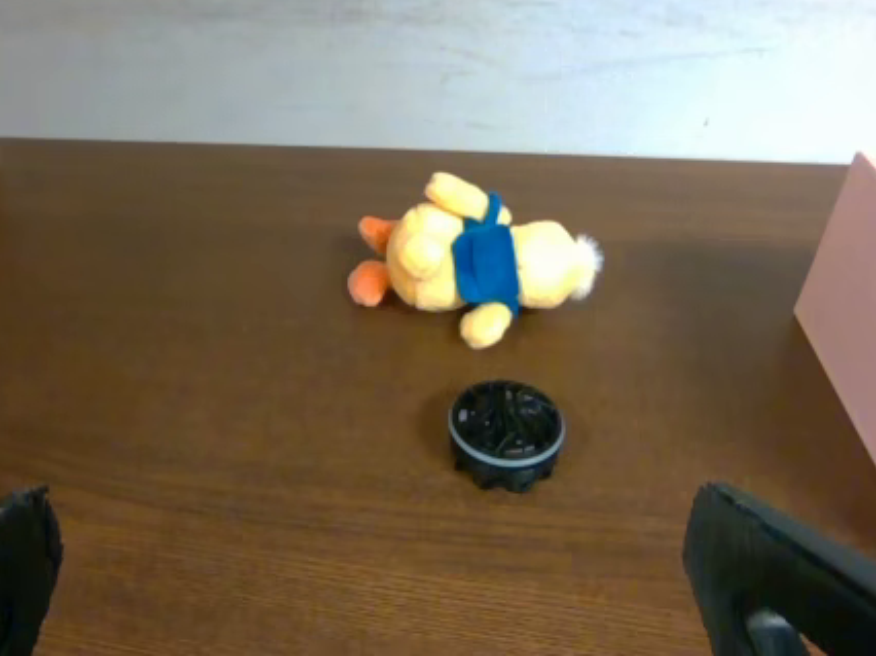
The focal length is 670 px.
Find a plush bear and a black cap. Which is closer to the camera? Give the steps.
Plush bear: pixel (473, 262), depth ~ 37.3 cm
Black cap: pixel (506, 432), depth ~ 30.0 cm
Comparison: 30.0 < 37.3
Answer: black cap
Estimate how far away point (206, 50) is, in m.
0.597
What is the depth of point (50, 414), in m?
0.350
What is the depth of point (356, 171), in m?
0.580
